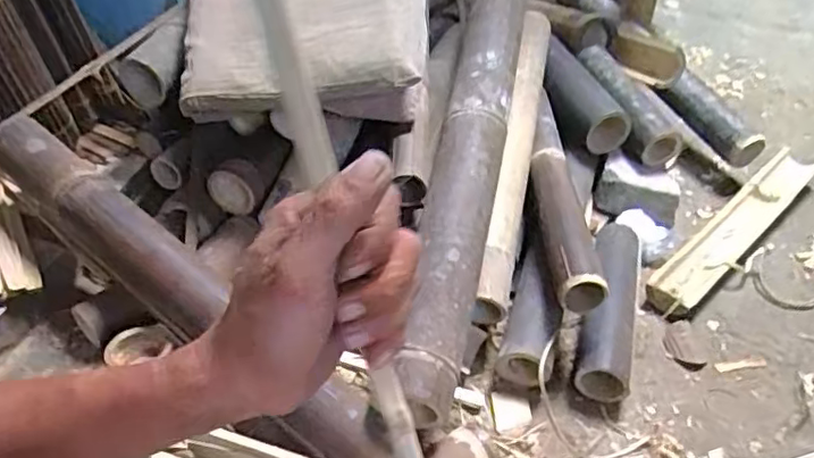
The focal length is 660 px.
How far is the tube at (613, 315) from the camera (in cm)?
86.0
